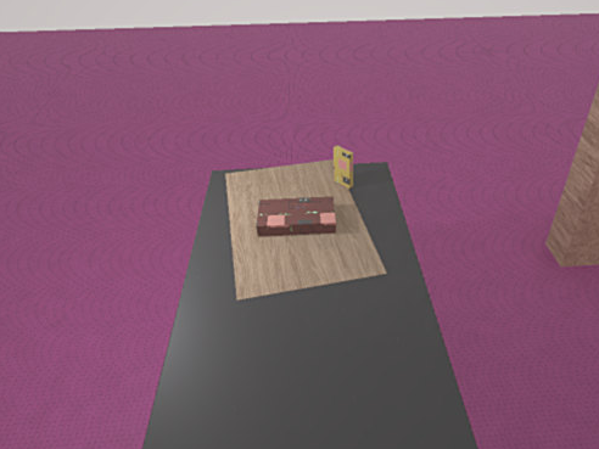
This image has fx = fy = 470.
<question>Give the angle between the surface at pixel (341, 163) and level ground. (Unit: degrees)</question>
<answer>90 deg.</answer>
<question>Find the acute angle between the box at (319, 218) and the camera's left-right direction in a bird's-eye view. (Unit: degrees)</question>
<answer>0 deg.</answer>
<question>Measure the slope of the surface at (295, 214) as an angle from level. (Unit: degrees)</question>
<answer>0 deg.</answer>
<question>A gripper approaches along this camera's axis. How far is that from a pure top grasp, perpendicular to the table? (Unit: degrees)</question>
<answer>52 deg.</answer>
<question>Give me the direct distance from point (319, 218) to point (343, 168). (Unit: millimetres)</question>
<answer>203 millimeters.</answer>
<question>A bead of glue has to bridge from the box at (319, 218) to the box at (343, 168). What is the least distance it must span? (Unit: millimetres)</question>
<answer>96 millimeters.</answer>
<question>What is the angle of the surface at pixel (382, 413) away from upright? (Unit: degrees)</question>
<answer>90 deg.</answer>
